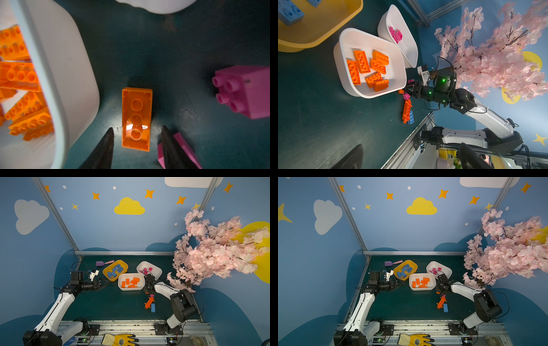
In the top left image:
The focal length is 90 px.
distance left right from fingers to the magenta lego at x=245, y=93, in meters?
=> Maybe 0.081 m right.
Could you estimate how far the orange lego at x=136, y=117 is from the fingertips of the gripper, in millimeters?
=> I'd put it at 15 mm.
